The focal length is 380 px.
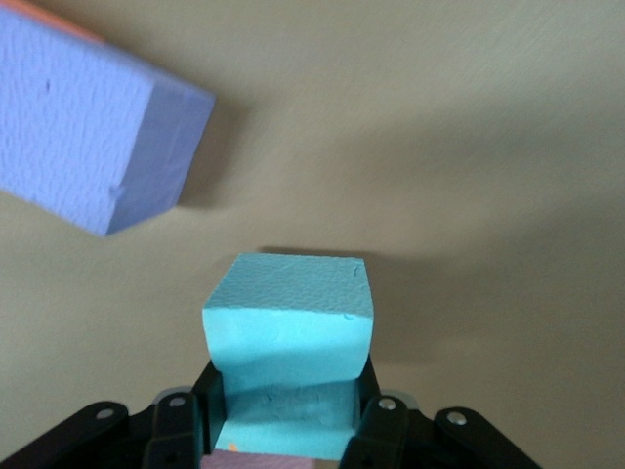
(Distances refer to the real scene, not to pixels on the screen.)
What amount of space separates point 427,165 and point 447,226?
3.2 centimetres

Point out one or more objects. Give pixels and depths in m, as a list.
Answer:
- light blue block (289, 332): 0.128 m

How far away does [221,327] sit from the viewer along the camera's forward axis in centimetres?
12.9

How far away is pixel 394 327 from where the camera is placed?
7.99 inches

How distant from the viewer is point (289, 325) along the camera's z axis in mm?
127

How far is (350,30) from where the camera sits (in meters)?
0.170

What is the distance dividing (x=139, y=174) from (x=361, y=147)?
0.099 m

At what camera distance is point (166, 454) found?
8.5 centimetres

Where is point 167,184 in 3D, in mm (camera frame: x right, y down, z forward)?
(-67, -25, 171)

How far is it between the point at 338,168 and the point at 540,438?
191 mm

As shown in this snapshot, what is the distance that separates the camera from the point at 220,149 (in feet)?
0.610

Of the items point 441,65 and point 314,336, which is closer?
point 314,336

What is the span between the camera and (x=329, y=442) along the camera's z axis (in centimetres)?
14.1

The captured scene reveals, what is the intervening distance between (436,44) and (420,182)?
62mm

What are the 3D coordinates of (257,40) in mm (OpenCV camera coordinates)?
(-27, -91, 173)

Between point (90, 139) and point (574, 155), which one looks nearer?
point (90, 139)

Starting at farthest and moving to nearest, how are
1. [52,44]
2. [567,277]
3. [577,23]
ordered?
1. [567,277]
2. [577,23]
3. [52,44]

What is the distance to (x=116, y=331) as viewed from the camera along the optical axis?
0.702 ft
